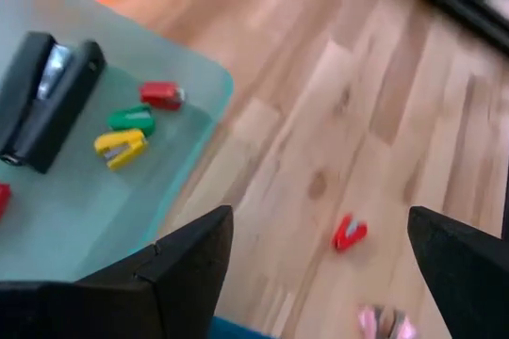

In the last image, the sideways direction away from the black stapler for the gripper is right.
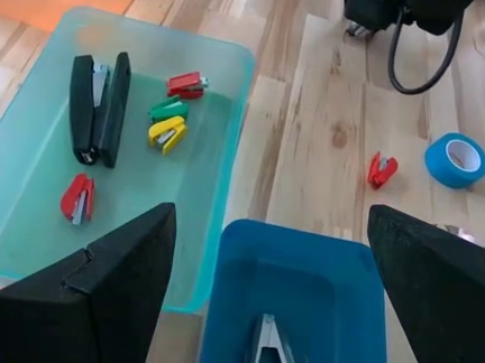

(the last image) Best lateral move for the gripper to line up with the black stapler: left.
